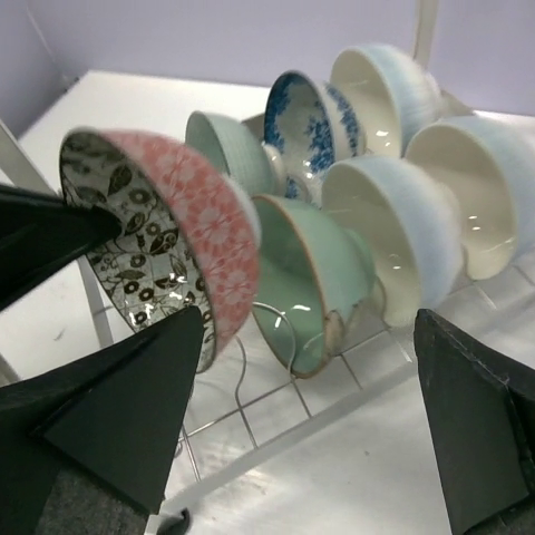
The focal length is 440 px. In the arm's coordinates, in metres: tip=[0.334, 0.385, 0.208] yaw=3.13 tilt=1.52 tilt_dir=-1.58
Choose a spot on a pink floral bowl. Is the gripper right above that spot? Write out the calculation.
Pink floral bowl: pixel (198, 262)
Where the gripper would land: (339, 461)
Offset right in the image ≈ -0.037 m
Offset up in the image ≈ 0.019 m
Image right, in the arm's axes = (cos(yaw), sin(yaw)) = (cos(3.13), sin(3.13)) = (-1.000, 0.012)
Image up, in the arm's axes = (-sin(yaw), cos(yaw)) = (-0.012, -1.000)
Move = offset right · image right + offset up · image up = -0.037 · (-1.000, 0.012) + 0.019 · (-0.012, -1.000) = (0.037, -0.019) m
Goal = tip + move = (0.334, 0.385) + (0.037, -0.019) = (0.371, 0.366) m
Distance to move = √(0.037² + (-0.019)²) = 0.042 m
Lined up (within 0.02 m)? 0.042 ≥ 0.02, so no
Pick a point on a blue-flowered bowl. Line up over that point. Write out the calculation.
Blue-flowered bowl: pixel (313, 128)
Where the gripper would land: (339, 461)
Offset right in the image ≈ -0.013 m
Offset up in the image ≈ 0.270 m
Image right, in the arm's axes = (cos(yaw), sin(yaw)) = (cos(3.13), sin(3.13)) = (-1.000, 0.012)
Image up, in the arm's axes = (-sin(yaw), cos(yaw)) = (-0.012, -1.000)
Move = offset right · image right + offset up · image up = -0.013 · (-1.000, 0.012) + 0.270 · (-0.012, -1.000) = (0.010, -0.270) m
Goal = tip + move = (0.334, 0.385) + (0.010, -0.270) = (0.344, 0.115) m
Distance to move = √(0.010² + (-0.270)²) = 0.270 m
Already lined up (within 0.02 m)? 0.270 ≥ 0.02, so no
